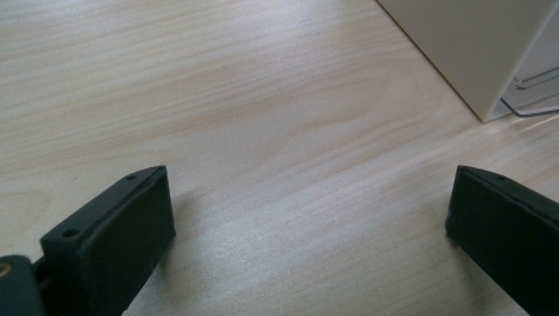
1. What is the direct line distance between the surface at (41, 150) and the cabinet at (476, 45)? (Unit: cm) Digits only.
17.0
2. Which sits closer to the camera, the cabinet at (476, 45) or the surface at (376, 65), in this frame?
cabinet at (476, 45)
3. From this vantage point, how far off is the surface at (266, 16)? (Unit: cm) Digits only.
14.5
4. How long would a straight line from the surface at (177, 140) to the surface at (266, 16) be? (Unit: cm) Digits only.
8.0
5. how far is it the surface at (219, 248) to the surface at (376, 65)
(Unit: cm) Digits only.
10.2
